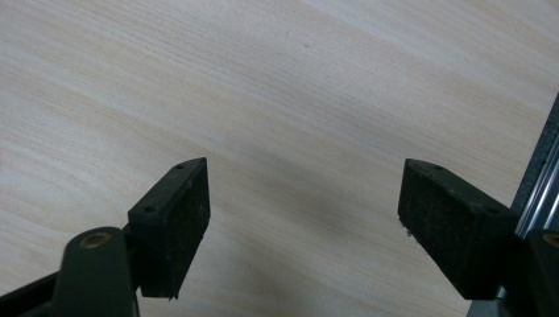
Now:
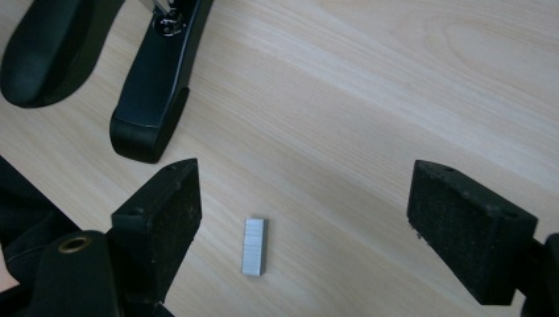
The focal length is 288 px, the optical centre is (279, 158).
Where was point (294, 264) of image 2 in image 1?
[30, 154]
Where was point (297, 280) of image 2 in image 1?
[37, 173]
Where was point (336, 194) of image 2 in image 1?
[76, 51]
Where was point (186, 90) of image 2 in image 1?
out of view
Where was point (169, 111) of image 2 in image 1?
out of view
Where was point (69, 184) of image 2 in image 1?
out of view
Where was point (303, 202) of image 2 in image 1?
[30, 68]
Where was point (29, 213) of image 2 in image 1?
out of view
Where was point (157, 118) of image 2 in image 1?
out of view
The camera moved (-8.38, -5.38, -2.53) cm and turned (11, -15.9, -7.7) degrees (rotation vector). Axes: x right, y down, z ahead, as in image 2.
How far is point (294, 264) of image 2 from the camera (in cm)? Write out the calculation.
In image 1: (30, 154)
Lens distortion: small
Corrected for the turn = (30, 154) rotated by (-11, 15.9, 7.7) degrees = (143, 183)
Parallax in x = 143 - 294 = -151 px
Pixels from centre = 143 - 279 = -136 px
Depth = (focal length * move right - pixels from centre * move ahead) / parallax = (288 * (-8.38) - (-136) * (-2.53)) / (-151) = (-2413.44 - 344.08) / (-151) = -2757.52 / (-151) = 18.3 cm
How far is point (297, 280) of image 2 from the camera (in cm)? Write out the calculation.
In image 1: (37, 173)
Lens distortion: small
Corrected for the turn = (37, 173) rotated by (-11, 15.9, 7.7) degrees = (144, 199)
Parallax in x = 144 - 297 = -153 px
Pixels from centre = 144 - 279 = -135 px
Depth = (focal length * move right - pixels from centre * move ahead) / parallax = (288 * (-8.38) - (-135) * (-2.53)) / (-153) = (-2413.44 - 341.55) / (-153) = -2754.99 / (-153) = 18.0 cm
